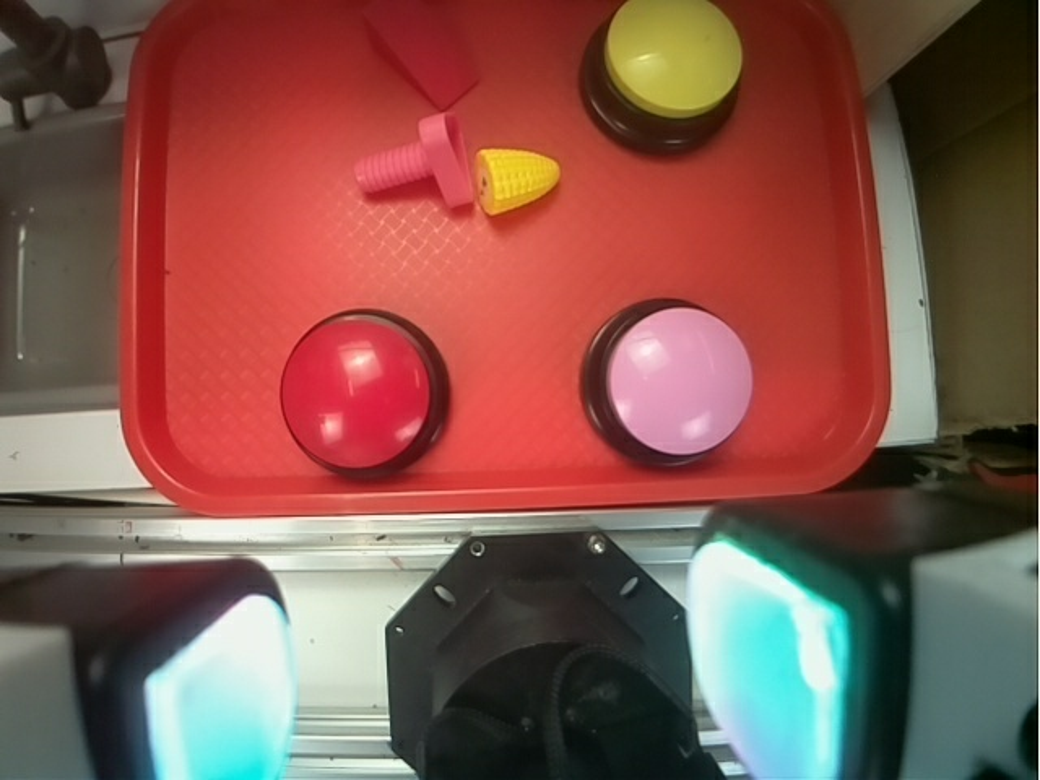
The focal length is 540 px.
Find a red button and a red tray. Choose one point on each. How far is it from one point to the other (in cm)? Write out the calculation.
Red button: pixel (363, 394), depth ≈ 25.2 cm
Red tray: pixel (212, 325), depth ≈ 28.6 cm
Offset in the image plane ≈ 9.9 cm
Depth offset = 28.6 - 25.2 = 3.4 cm
Distance = √(offset in the image plane² + depth offset²) = √(9.9² + 3.4²) = 10.5 cm
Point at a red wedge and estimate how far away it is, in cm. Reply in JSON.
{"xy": [426, 47], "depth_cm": 29.2}
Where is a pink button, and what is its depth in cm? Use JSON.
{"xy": [676, 379], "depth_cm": 25.6}
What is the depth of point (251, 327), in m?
0.29
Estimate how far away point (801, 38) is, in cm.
30.0
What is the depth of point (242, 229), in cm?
28.9
